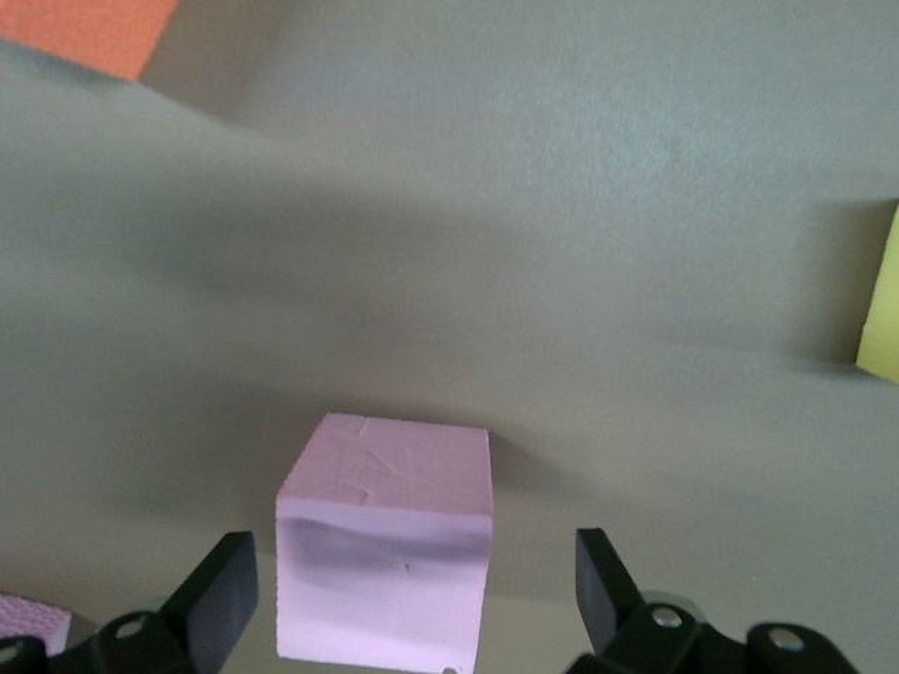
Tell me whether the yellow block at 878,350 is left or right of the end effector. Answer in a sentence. To reach the yellow block at 878,350, the hand has to go right.
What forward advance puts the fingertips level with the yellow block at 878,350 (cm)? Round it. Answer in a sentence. In the gripper's forward direction, the gap from the tips to the yellow block at 878,350 measures 3 centimeters.
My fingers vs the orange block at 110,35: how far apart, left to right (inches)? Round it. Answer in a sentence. Lining my fingers up with the orange block at 110,35 takes a sideways move of 4 inches to the left.
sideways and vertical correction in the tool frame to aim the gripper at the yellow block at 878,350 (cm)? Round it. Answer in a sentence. To line the gripper up with the yellow block at 878,350 in its own frame, it should move 16 centimeters to the right and 5 centimeters up.
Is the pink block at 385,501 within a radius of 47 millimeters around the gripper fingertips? yes
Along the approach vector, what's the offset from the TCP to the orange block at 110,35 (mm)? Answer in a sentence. The forward offset of the orange block at 110,35 from the gripper's fingertips along the gripper's pointing direction is 13 millimeters.
